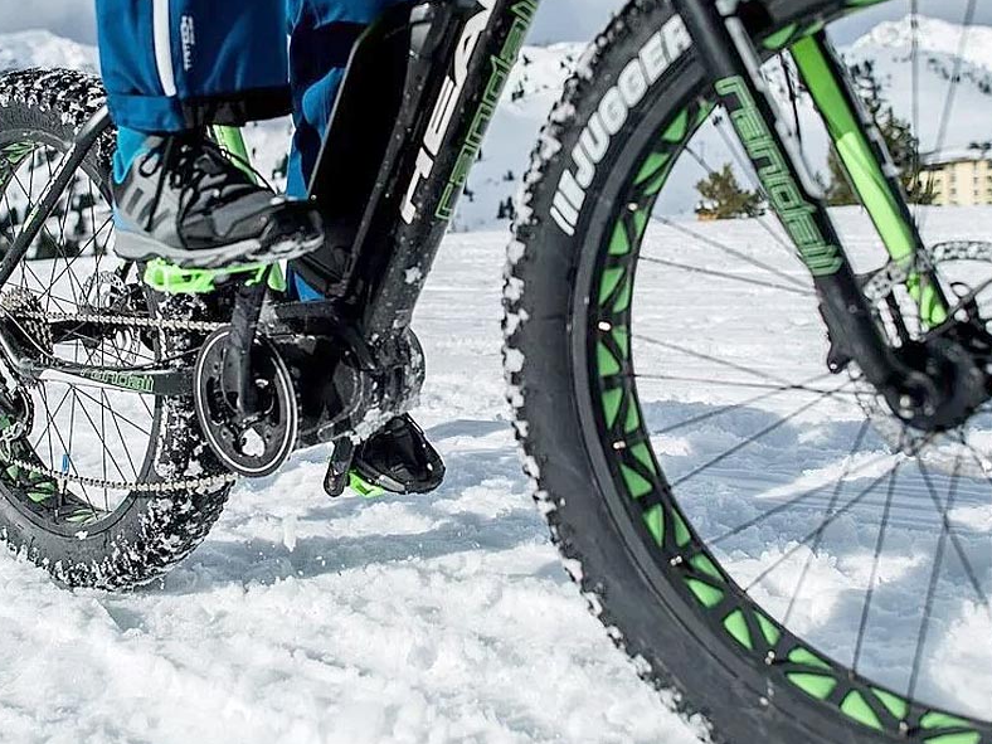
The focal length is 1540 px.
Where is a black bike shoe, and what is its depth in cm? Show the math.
Pixel: (203, 209)
Endpoints: (112, 186), (321, 239)
Apparent size = sqrt((321 - 112)**2 + (239 - 186)**2) = 216 px
Physical size ~ 24.9 cm
Distance = focal length * physical size / apparent size = 1540 * 24.9 / 216 = 177.5 cm
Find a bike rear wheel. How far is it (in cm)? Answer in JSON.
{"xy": [50, 305], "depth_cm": 236.7}
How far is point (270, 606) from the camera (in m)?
1.940
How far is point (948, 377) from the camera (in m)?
1.485
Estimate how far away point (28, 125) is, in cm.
225.2
